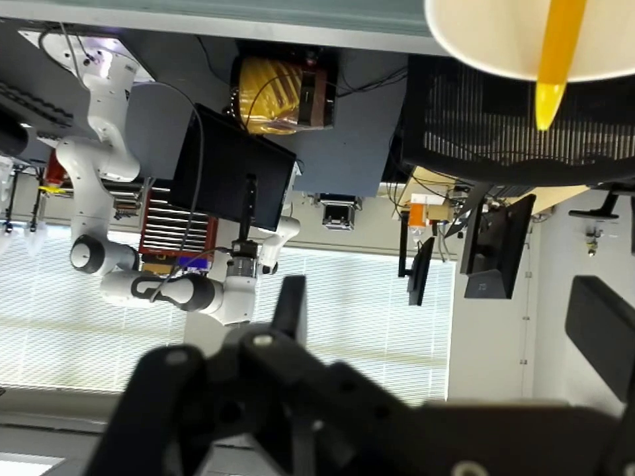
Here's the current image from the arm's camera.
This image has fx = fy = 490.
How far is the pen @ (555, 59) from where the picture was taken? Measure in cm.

15.6

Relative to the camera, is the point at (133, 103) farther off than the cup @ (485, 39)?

Yes.

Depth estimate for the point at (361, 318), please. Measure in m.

5.551

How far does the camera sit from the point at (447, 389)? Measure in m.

5.178

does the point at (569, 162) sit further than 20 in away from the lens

Yes.

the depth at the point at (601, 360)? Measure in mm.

135

